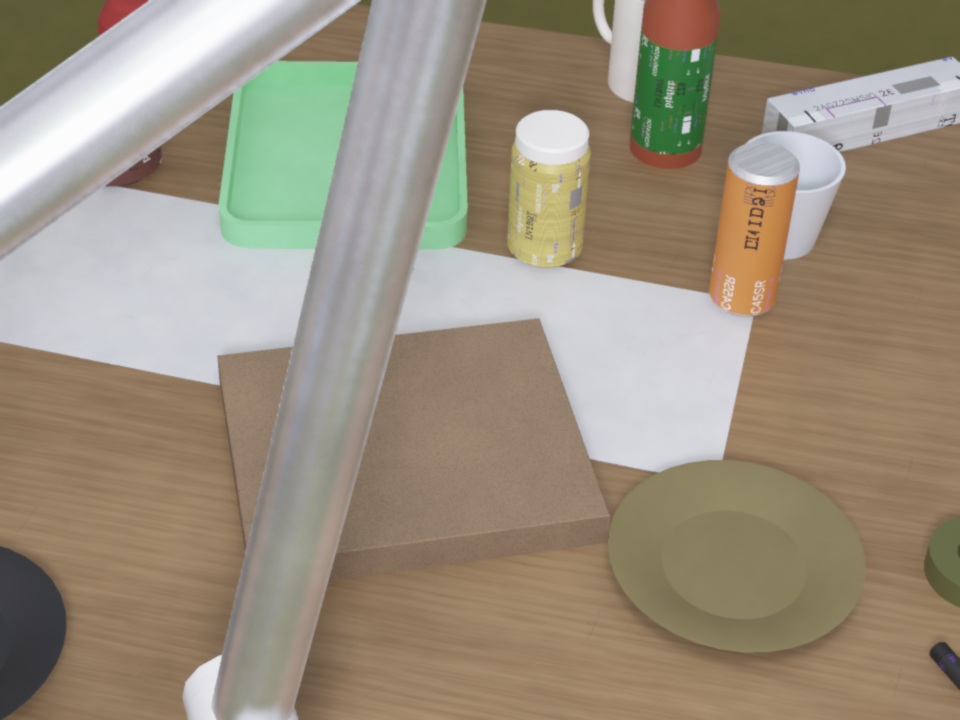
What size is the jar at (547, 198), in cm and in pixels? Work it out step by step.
Actual size ≈ 12.5 cm
Edge pixels: (542, 267), (554, 110)
Size in the image = √((554 − 542)² + (267 − 110)²) = 157 px
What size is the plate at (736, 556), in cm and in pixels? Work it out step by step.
Actual size ≈ 17.0 cm
Edge pixels: (609, 556), (864, 556)
Size in the image = 864 − 609 = 255 px
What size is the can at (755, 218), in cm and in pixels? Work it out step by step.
Actual size ≈ 13.9 cm
Edge pixels: (741, 315), (767, 142)
Size in the image = √((767 − 741)² + (315 − 142)²) = 175 px
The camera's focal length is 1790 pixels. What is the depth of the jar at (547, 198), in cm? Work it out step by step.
Depth = focal length × actual size ÷ size in the image = 1790 × 12.5 ÷ 157 = 142.5 cm
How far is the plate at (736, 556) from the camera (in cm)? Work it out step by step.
Depth = focal length × actual size ÷ size in the image = 1790 × 17.0 ÷ 255 = 119.3 cm
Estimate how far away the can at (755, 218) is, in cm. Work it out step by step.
Depth = focal length × actual size ÷ size in the image = 1790 × 13.9 ÷ 175 = 142.2 cm
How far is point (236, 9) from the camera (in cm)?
60.5
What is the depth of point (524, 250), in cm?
142.3
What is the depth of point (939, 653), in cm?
114.0
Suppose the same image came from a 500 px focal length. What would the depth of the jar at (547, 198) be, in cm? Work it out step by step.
Depth = focal length × actual size ÷ size in the image = 500 × 12.5 ÷ 157 = 39.8 cm
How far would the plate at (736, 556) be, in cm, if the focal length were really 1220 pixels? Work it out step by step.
Depth = focal length × actual size ÷ size in the image = 1220 × 17.0 ÷ 255 = 81.3 cm
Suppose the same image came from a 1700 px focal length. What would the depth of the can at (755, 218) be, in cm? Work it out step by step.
Depth = focal length × actual size ÷ size in the image = 1700 × 13.9 ÷ 175 = 135.0 cm
